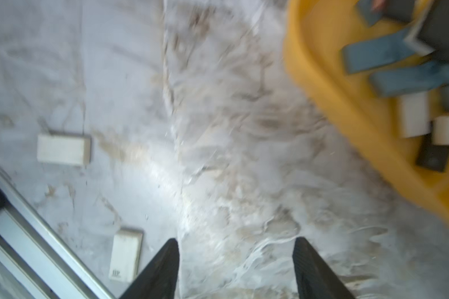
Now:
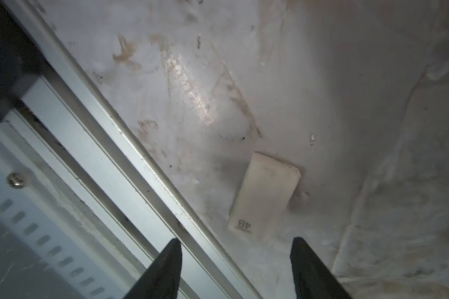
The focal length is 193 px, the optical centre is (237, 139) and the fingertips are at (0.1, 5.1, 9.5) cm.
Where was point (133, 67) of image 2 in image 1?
[55, 197]
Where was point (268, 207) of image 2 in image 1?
[126, 259]
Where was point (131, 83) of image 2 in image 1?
[54, 205]
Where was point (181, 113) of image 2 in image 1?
[80, 215]
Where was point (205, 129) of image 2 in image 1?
[93, 222]
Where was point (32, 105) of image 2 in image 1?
out of view
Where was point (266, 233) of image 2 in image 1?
[128, 275]
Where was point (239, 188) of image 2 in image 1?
[111, 251]
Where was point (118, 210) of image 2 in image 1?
[45, 284]
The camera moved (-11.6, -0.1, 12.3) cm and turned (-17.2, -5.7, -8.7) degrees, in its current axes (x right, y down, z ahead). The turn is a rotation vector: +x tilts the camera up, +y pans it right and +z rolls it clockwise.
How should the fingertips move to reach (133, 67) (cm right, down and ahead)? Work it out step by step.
Same point in image 1: (55, 197)
Lens distortion: small, but non-square pixels can throw off triangulation
Depth by eye ≈ 9.4 cm
Right of the camera ≈ -5.1 cm
Down from the camera ≈ -3.3 cm
From the fingertips = (right, down, depth) - fingertips = (-5.1, -3.3, 9.4) - (0.1, 5.1, 9.5) = (-5.2, -8.4, -0.1) cm
If I closed now, would that point be between the fingertips? no
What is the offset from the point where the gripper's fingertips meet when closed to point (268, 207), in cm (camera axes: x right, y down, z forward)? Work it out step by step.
Same point in image 1: (126, 259)
Lens distortion: small
Without the rotation = (126, 259) rotated by (17.2, 5.7, 8.7) degrees = (151, 173)
Parallax in x = 151 - 268 = -117 px
Pixels from centre = 151 - 237 = -86 px
Depth = (focal length * move right - pixels from centre * move ahead) / parallax = (193 * (-11.6) - (-86) * 12.3) / (-117) = (-2238.8 - (-1057.8)) / (-117) = -1181 / (-117) = 10.1 cm
Right of the camera ≈ 1.7 cm
Down from the camera ≈ 3.4 cm
From the fingertips = (right, down, depth) - fingertips = (1.7, 3.4, 10.1) - (0.1, 5.1, 9.5) = (1.6, -1.7, 0.6) cm
If I closed now, would that point be between the fingertips? maybe
